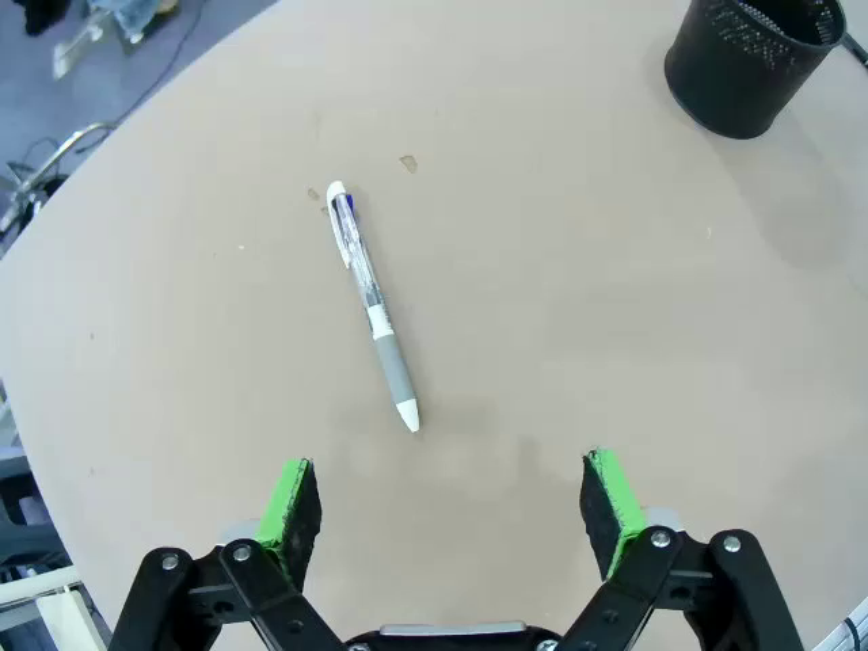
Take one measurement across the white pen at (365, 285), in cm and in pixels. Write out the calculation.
True span ≈ 14.2 cm
Endpoints: (332, 183), (412, 431)
Span in the image = √((412 - 332)² + (431 - 183)²) = 261 px
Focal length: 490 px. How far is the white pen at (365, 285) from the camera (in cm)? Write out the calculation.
Depth = focal length · true span / span in the image = 490 · 14.2 / 261 = 26.7 cm
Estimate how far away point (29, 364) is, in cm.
29.5
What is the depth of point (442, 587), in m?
0.238
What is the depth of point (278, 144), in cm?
27.9
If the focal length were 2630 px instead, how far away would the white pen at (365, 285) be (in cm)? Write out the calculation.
Depth = focal length · true span / span in the image = 2630 · 14.2 / 261 = 143.1 cm
